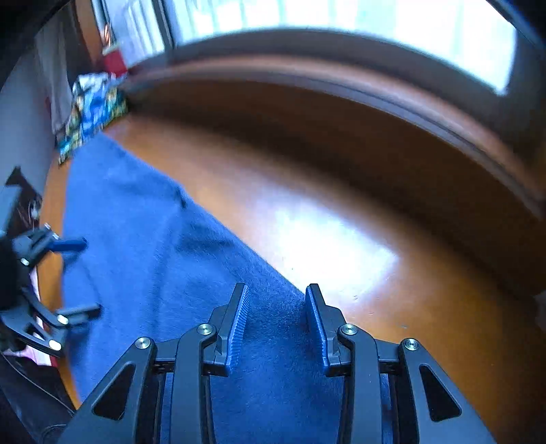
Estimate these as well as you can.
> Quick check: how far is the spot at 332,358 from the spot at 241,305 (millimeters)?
The actual distance between the spot at 332,358 and the spot at 241,305 is close to 50 mm.
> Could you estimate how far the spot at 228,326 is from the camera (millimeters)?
Judging by eye, the spot at 228,326 is 80 mm from the camera.
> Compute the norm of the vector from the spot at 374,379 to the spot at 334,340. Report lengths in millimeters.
The distance from the spot at 374,379 to the spot at 334,340 is 26 mm.
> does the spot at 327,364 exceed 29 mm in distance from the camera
Yes
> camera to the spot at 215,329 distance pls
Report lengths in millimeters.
The camera sees the spot at 215,329 at a depth of 75 mm.
